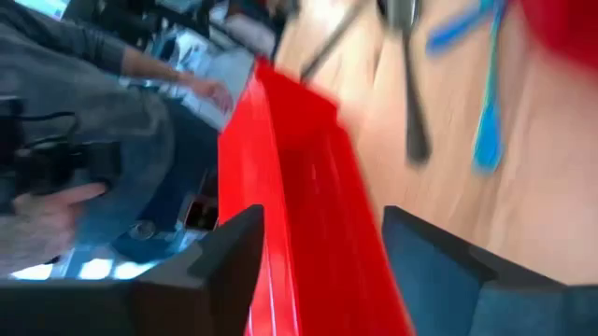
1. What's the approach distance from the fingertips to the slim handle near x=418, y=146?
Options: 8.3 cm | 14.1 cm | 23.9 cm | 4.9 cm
14.1 cm
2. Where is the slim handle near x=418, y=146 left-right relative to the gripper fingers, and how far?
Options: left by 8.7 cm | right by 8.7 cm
right by 8.7 cm
